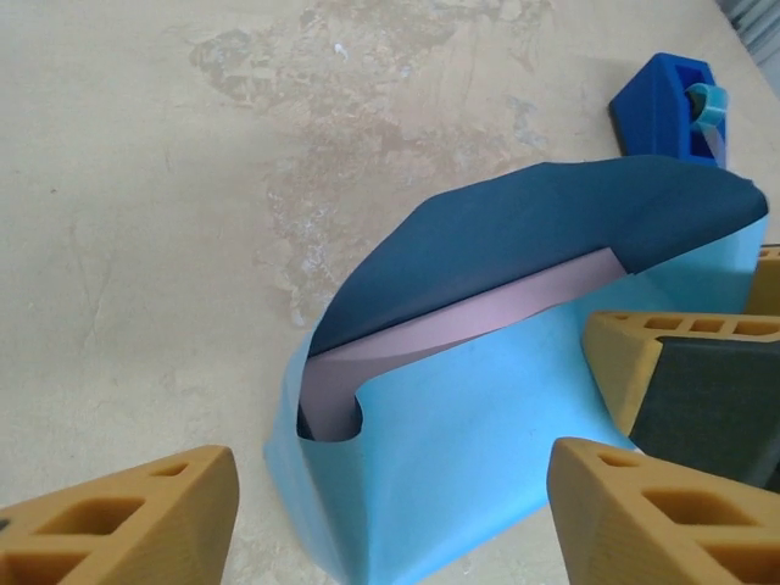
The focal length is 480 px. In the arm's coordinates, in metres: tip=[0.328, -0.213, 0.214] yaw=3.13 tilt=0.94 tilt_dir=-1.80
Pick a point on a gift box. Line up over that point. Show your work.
Gift box: pixel (475, 318)
Where the gripper would land: (344, 478)
Error right in the picture ≈ 0.042 m
Error up in the picture ≈ 0.052 m
Picture right, in the arm's axes = (cos(yaw), sin(yaw)) = (cos(3.13), sin(3.13)) = (-1.000, 0.012)
Picture up, in the arm's axes = (-sin(yaw), cos(yaw)) = (-0.012, -1.000)
Move = error right × picture right + error up × picture up = 0.042 × (-1.000, 0.012) + 0.052 × (-0.012, -1.000) = (-0.043, -0.051) m
Goal = tip + move = (0.328, -0.213) + (-0.043, -0.051) = (0.285, -0.264) m
Distance to move = √((-0.043)² + (-0.051)²) = 0.067 m
Lined up before the move (within 0.02 m)? 0.067 ≥ 0.02, so no
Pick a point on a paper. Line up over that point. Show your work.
Paper: pixel (463, 452)
Where the gripper would land: (344, 478)
Error right in the picture ≈ 0.036 m
Error up in the picture ≈ 0.007 m
Picture right, in the arm's axes = (cos(yaw), sin(yaw)) = (cos(3.13), sin(3.13)) = (-1.000, 0.012)
Picture up, in the arm's axes = (-sin(yaw), cos(yaw)) = (-0.012, -1.000)
Move = error right × picture right + error up × picture up = 0.036 × (-1.000, 0.012) + 0.007 × (-0.012, -1.000) = (-0.036, -0.007) m
Goal = tip + move = (0.328, -0.213) + (-0.036, -0.007) = (0.292, -0.220) m
Distance to move = √((-0.036)² + (-0.007)²) = 0.037 m
Lined up before the move (within 0.02 m)? 0.037 ≥ 0.02, so no
